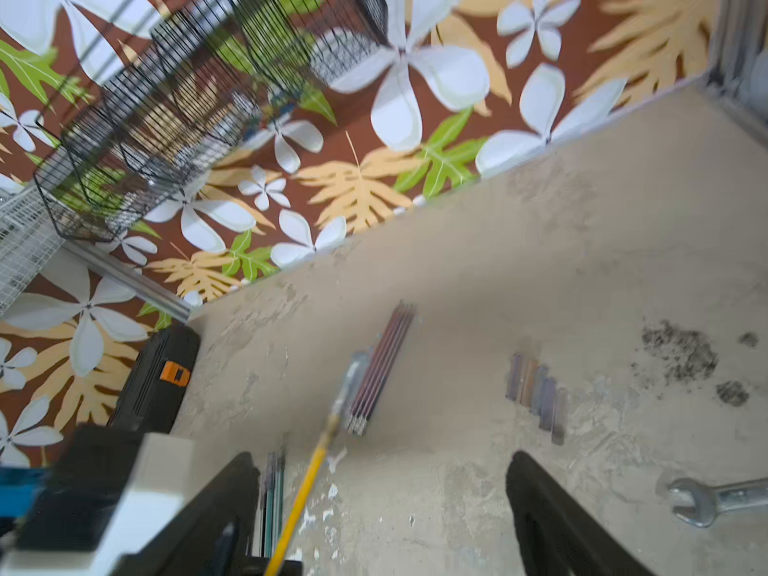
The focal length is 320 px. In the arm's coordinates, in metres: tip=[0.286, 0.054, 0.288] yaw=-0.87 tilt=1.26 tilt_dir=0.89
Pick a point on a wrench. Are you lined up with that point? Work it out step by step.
Wrench: at (759, 490)
Going straight down, the gripper lands at: (544, 559)
Gap right in the picture: about 0.155 m
Gap up in the picture: about 0.032 m
Picture right, in the arm's axes = (cos(yaw), sin(yaw)) = (cos(-0.87), sin(-0.87)) = (0.645, -0.764)
Picture up, in the arm's axes = (-sin(yaw), cos(yaw)) = (0.764, 0.645)
Move = gap right * picture right + gap up * picture up = 0.155 * (0.645, -0.764) + 0.032 * (0.764, 0.645) = (0.124, -0.098) m
Target = tip + move = (0.286, 0.054) + (0.124, -0.098) = (0.410, -0.044) m
Length of the move = sqrt(0.124^2 + (-0.098)^2) = 0.158 m
Lined up (within 0.02 m)? 0.158 >= 0.02, so no
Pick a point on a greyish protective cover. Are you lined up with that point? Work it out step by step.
Greyish protective cover: at (351, 380)
Going straight down, the gripper lands at: (544, 559)
Gap right in the picture: about -0.204 m
Gap up in the picture: about 0.200 m
Picture right, in the arm's axes = (cos(yaw), sin(yaw)) = (cos(-0.87), sin(-0.87)) = (0.645, -0.764)
Picture up, in the arm's axes = (-sin(yaw), cos(yaw)) = (0.764, 0.645)
Move = gap right * picture right + gap up * picture up = -0.204 * (0.645, -0.764) + 0.200 * (0.764, 0.645) = (0.021, 0.285) m
Target = tip + move = (0.286, 0.054) + (0.021, 0.285) = (0.307, 0.339) m
Length of the move = sqrt(0.021^2 + 0.285^2) = 0.286 m
Lined up (within 0.02 m)? 0.286 >= 0.02, so no
